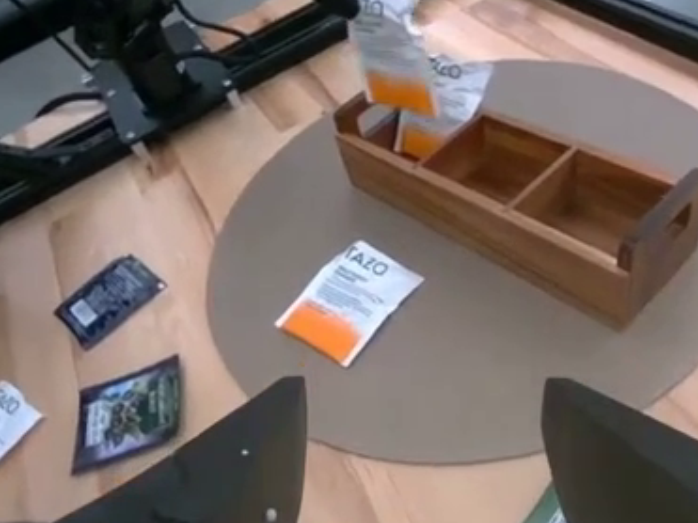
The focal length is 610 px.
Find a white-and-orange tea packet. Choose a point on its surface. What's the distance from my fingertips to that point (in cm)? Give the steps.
Where the fingertips would meet: at (435, 404), depth ≈ 10.9 cm
White-and-orange tea packet: at (339, 311), depth ≈ 40.2 cm
Ahead = object depth - fingertip depth = 40.2 - 10.9 = 29.3 cm
Right of the fingertips ≈ -3.4 cm
Down from the fingertips ≈ -1.1 cm
Straight-line distance = sqrt(ahead^2 + right^2 + down^2) = sqrt(29.3^2 + (-3.4)^2 + (-1.1)^2) = 29.5 cm
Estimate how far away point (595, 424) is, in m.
0.086
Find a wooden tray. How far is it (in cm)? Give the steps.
Location: (587, 222)
Opposite edges: (345, 162), (688, 257)
Size in the image = sqrt((688 - 345)^2 + (257 - 162)^2) = 356 px
True size ≈ 24.5 cm
Depth = focal length * true size / size in the image = 610 * 24.5 / 356 = 42.0 cm
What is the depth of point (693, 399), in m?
0.310
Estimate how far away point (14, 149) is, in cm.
57.5
